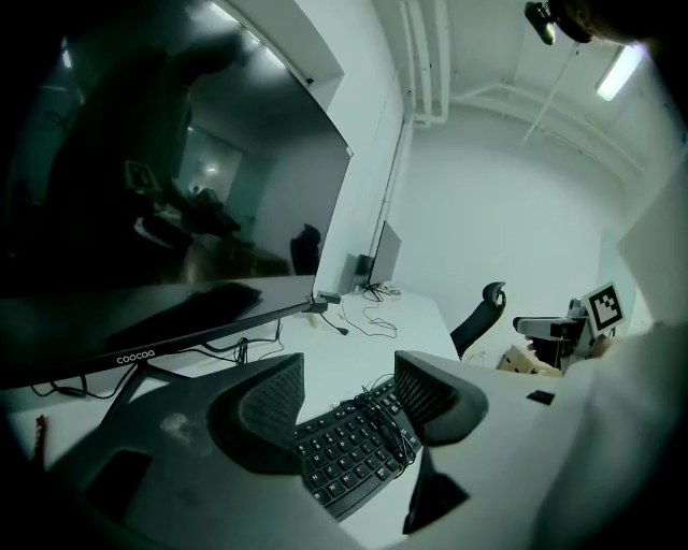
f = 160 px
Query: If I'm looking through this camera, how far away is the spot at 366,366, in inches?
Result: 13.9 inches, roughly.
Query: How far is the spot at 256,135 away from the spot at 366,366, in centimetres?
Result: approx 45.3 centimetres
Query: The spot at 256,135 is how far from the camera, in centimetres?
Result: Looks like 13.1 centimetres.
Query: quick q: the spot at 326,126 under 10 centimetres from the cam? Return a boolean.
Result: false
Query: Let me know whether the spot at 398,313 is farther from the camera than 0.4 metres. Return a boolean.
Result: true
